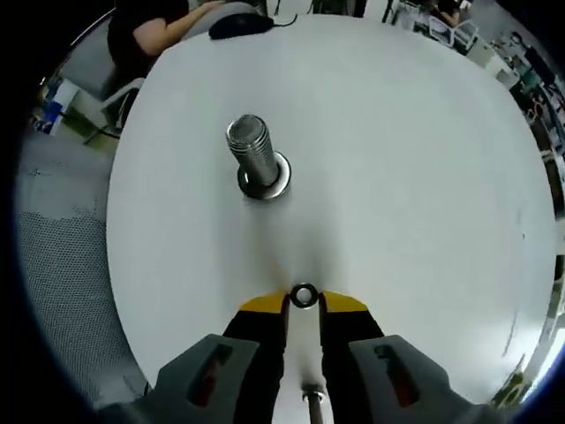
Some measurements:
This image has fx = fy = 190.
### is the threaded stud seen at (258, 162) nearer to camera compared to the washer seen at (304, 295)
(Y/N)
Y

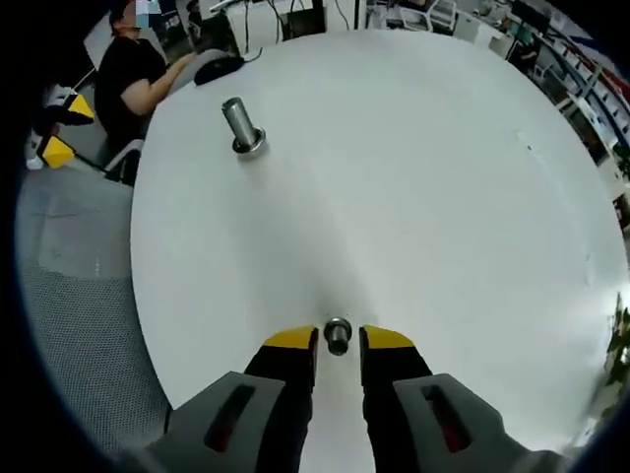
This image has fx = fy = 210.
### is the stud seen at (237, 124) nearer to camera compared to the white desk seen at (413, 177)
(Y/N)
Y

